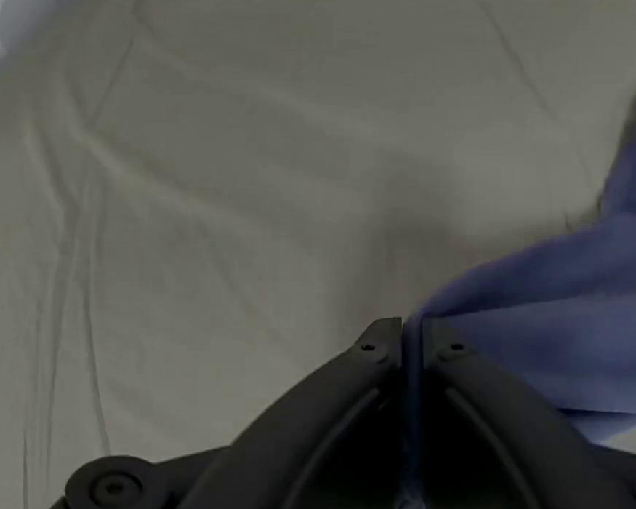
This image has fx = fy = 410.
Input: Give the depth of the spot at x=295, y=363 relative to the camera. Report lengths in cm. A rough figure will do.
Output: 24 cm.
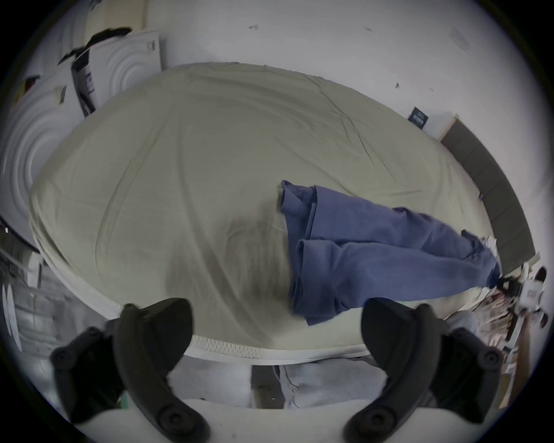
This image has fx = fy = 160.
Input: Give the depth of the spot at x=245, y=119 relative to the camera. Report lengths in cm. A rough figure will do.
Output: 24 cm.
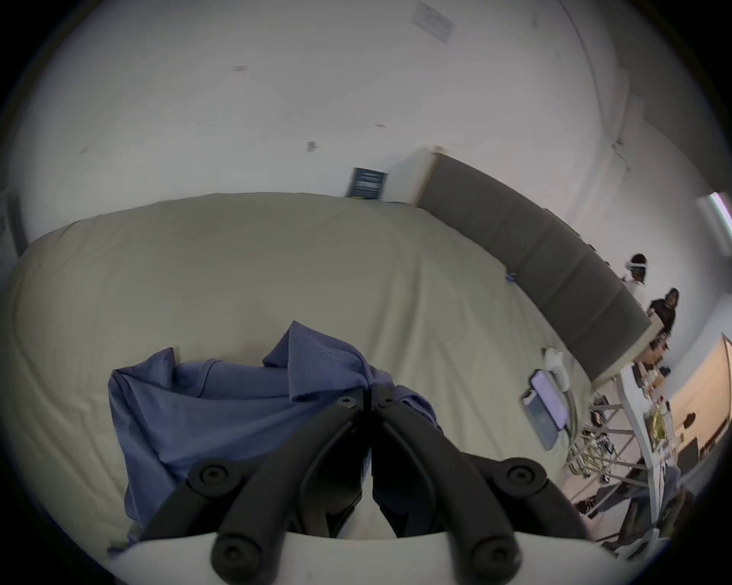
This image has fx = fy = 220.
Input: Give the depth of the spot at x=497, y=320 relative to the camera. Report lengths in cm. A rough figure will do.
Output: 48 cm.
